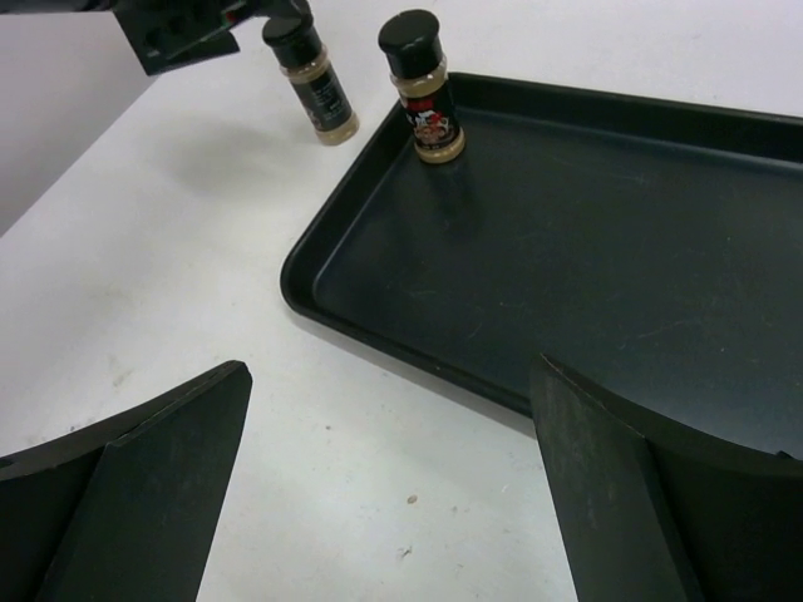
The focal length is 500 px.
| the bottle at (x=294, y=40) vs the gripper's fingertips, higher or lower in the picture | higher |
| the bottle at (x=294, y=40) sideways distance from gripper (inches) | 2.9 to the left |
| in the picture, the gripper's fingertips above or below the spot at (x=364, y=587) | above |
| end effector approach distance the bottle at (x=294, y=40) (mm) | 297 |
